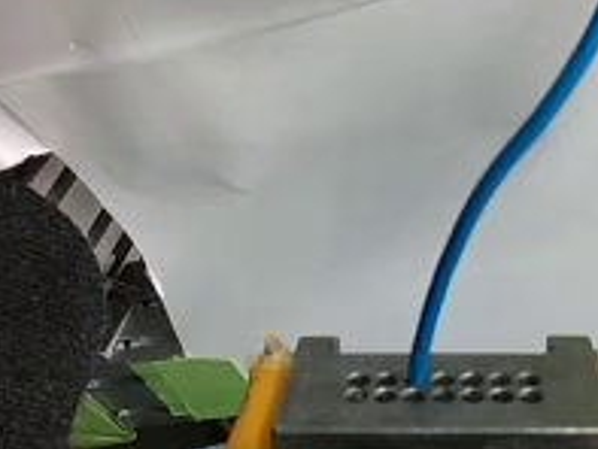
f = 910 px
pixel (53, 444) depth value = 384 millimeters
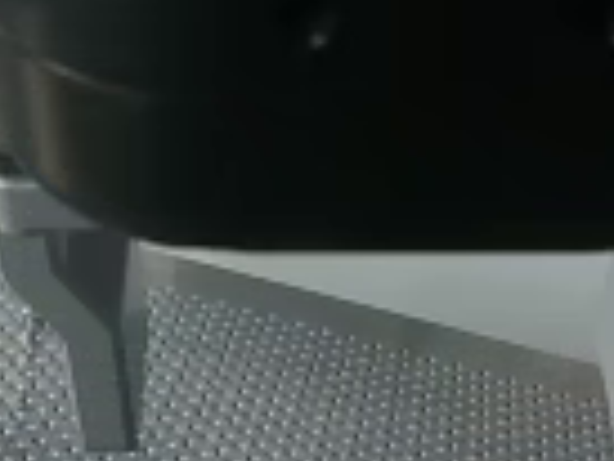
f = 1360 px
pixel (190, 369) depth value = 882 millimeters
